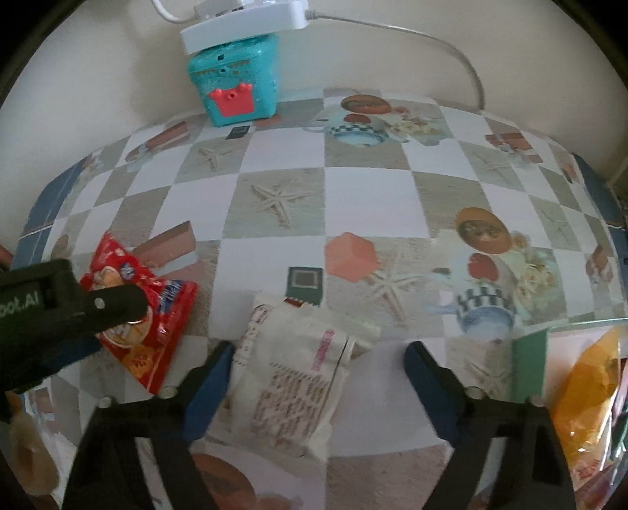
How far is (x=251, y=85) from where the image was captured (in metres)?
0.16

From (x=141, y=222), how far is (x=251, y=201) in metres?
0.10

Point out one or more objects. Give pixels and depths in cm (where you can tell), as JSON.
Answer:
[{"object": "green-rimmed tray", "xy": [530, 364]}, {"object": "white snack packet", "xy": [298, 384]}, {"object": "orange packet", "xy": [588, 396]}, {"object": "teal box", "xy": [234, 90], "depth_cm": 15.8}, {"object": "white power strip", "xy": [244, 23]}]

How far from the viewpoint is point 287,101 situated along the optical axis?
212 millimetres

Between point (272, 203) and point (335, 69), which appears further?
point (335, 69)

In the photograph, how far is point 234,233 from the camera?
0.478 ft

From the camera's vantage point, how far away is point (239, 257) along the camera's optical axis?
13.9cm

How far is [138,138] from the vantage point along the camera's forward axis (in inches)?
8.43

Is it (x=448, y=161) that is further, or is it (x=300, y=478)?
(x=448, y=161)

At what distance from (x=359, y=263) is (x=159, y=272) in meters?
0.13

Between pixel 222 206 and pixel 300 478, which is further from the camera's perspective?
pixel 222 206

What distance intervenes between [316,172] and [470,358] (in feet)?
0.52

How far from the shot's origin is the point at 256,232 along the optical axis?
145mm

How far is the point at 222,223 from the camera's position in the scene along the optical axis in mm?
149

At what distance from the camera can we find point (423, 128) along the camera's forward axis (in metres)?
0.19

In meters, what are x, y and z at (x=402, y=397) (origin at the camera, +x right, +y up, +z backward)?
(0.043, -0.062, -0.106)

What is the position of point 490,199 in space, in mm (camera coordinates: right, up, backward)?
(140, 63, -153)

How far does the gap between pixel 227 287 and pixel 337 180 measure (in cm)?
10.3
